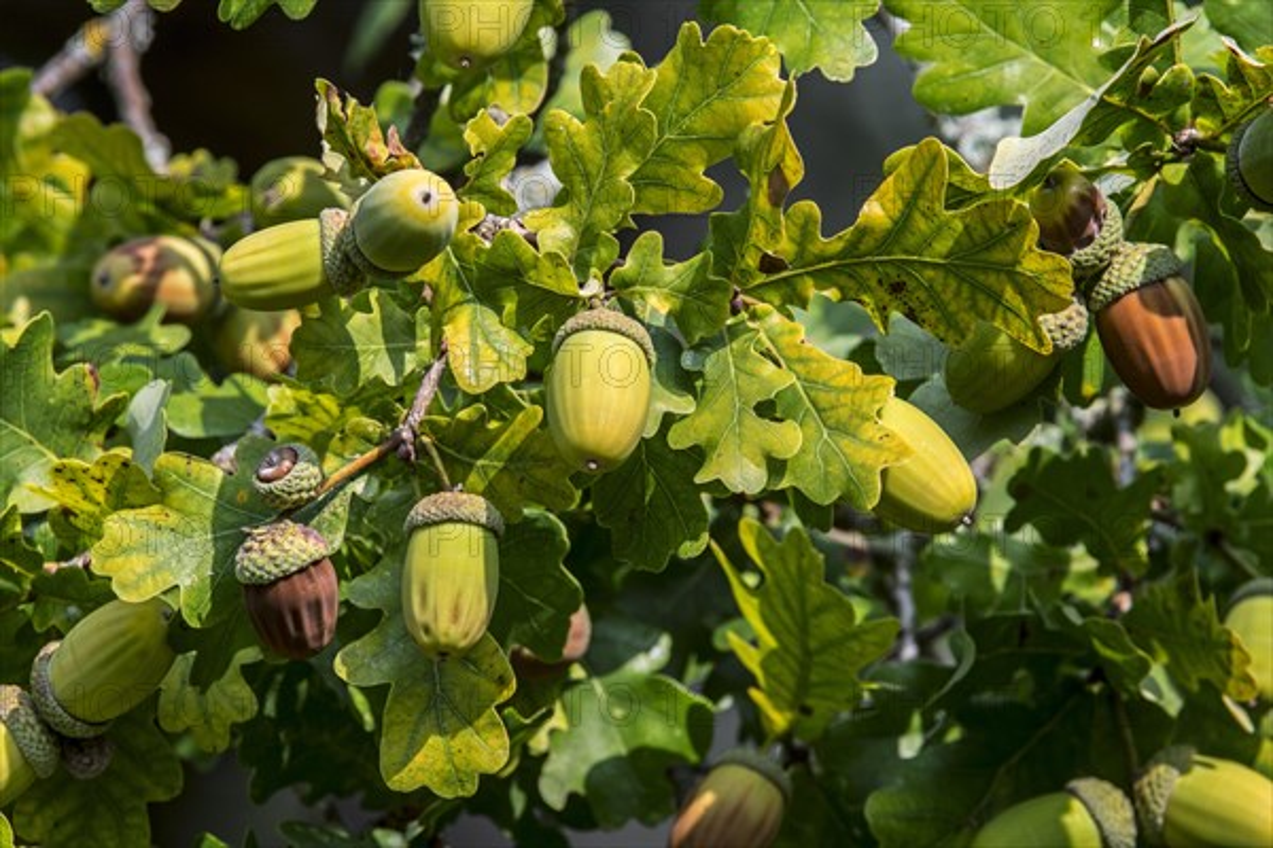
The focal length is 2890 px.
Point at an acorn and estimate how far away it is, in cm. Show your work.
Location: (1153, 327)
Endpoints: (1125, 242), (1180, 405)
Apparent size = √((1180 - 1125)² + (405 - 242)²) = 172 px
Real size ≈ 3.2 cm
Depth = focal length × real size / apparent size = 2890 × 3.2 / 172 = 53.8 cm
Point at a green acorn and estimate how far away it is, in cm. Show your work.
Location: (450, 571)
Endpoints: (442, 656), (459, 492)
Apparent size = √((459 - 442)² + (656 - 492)²) = 165 px
Real size ≈ 2.9 cm
Depth = focal length × real size / apparent size = 2890 × 2.9 / 165 = 50.8 cm
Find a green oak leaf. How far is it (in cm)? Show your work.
Location: (928, 257)
Endpoints: (788, 236), (1072, 283)
Apparent size = √((1072 - 788)² + (283 - 236)²) = 288 px
Real size ≈ 5.2 cm
Depth = focal length × real size / apparent size = 2890 × 5.2 / 288 = 52.2 cm
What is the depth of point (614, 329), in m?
0.51
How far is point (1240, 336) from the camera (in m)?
0.58
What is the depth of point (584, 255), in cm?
52.6
